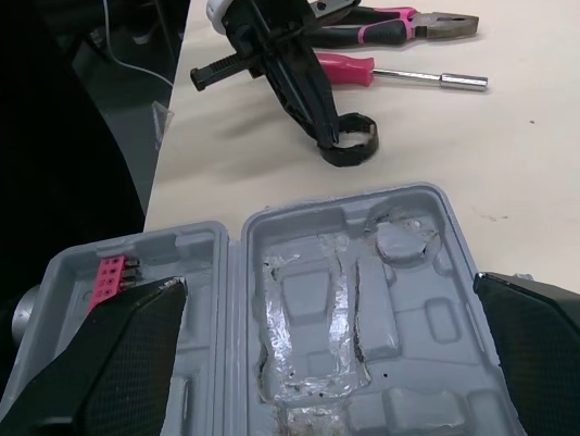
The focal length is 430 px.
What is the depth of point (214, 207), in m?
0.33
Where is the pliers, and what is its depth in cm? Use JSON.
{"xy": [386, 22], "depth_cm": 37.7}
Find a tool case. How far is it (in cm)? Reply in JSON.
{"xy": [353, 301], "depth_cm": 22.7}
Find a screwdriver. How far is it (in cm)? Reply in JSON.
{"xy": [348, 65], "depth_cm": 34.1}
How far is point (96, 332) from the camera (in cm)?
6.9
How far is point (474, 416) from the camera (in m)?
0.18
